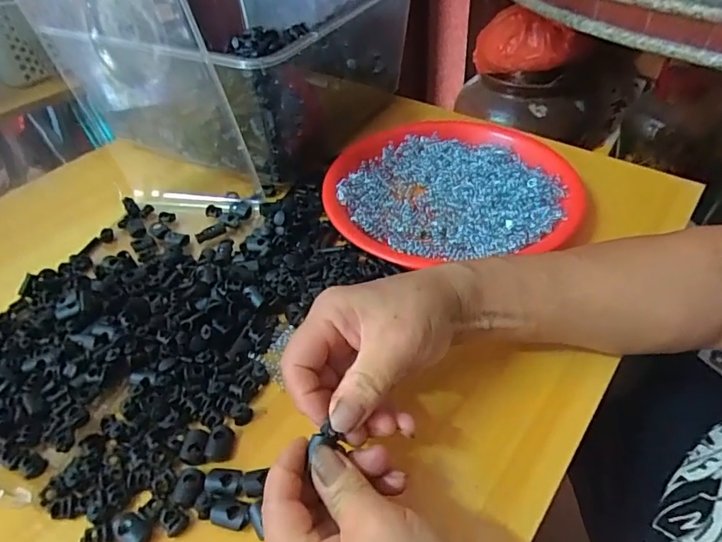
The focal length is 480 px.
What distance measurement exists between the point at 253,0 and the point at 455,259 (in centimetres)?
52.4

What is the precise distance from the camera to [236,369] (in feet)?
1.069

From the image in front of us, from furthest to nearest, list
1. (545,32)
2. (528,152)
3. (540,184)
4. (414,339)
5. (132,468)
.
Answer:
1. (545,32)
2. (528,152)
3. (540,184)
4. (132,468)
5. (414,339)

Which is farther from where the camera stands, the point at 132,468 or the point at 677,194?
the point at 677,194

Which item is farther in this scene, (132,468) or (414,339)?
(132,468)

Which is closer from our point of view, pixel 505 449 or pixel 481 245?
pixel 505 449

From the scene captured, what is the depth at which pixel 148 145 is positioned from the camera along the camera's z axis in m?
0.546

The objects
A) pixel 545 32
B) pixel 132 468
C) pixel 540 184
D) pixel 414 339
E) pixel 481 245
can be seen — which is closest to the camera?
pixel 414 339

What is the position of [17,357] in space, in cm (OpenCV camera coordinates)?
(-24.7, 6.2, 34.3)

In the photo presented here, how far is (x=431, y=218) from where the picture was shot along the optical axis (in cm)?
43.1

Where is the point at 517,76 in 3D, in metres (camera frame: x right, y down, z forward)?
(0.337, -0.417, 1.025)

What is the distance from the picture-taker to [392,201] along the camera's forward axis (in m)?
0.454

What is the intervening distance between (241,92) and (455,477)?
37.7cm

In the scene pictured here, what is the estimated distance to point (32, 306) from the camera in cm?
38.0

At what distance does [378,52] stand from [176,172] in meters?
0.283

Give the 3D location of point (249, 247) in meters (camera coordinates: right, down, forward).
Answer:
(-0.097, -0.020, 0.412)

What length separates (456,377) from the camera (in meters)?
0.326

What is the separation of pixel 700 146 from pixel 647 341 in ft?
3.551

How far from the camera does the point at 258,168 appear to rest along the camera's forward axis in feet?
1.531

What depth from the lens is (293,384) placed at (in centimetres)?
25.1

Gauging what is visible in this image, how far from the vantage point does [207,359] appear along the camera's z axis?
33.0cm

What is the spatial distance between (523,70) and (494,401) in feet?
2.940

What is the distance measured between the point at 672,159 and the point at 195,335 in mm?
1239
